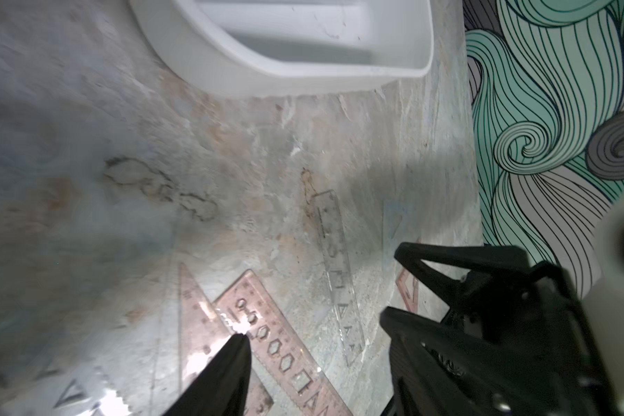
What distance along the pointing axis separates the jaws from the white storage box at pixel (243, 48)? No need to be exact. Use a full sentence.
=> The approach depth from the fingertips to the white storage box is about 0.05 m.
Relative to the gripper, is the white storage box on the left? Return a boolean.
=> True
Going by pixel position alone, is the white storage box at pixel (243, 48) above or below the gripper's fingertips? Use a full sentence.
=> The white storage box at pixel (243, 48) appears above the gripper's fingertips in the image.
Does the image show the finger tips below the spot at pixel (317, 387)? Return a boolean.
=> False.
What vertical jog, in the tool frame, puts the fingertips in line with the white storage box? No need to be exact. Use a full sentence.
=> In the end effector frame, the vertical misalignment between the approach axis and the white storage box is 0.10 m up.
